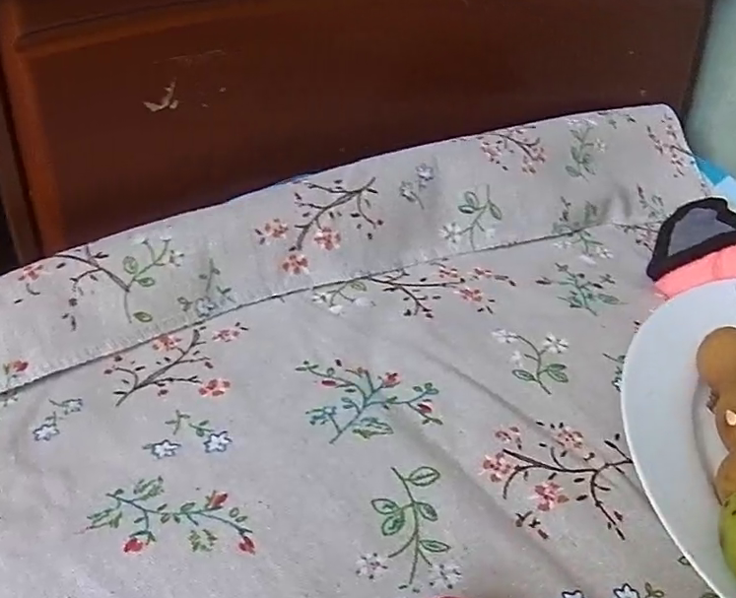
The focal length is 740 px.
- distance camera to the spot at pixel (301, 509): 22 centimeters
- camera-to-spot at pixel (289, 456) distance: 24 centimeters
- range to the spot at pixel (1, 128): 28 centimeters
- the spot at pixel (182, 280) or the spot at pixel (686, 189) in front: The spot at pixel (182, 280)
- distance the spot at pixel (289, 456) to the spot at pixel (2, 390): 12 centimeters
